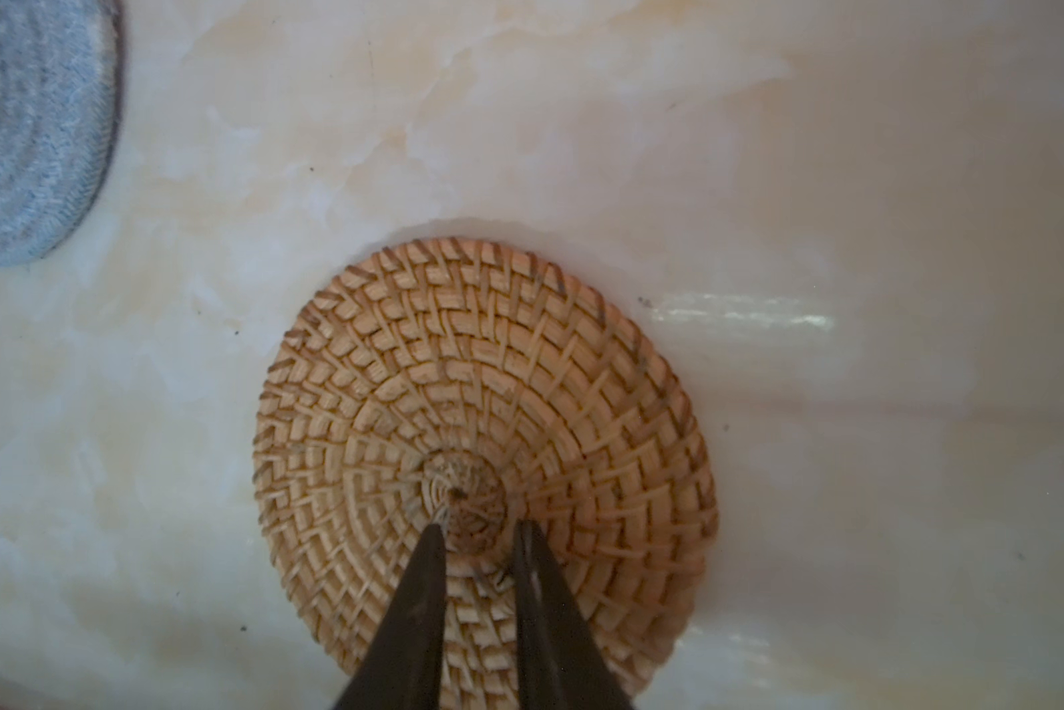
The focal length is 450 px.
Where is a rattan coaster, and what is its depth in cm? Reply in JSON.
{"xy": [469, 400], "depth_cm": 10.1}
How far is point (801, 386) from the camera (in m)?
0.09
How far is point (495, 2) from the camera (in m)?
0.10
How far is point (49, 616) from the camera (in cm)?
14.7
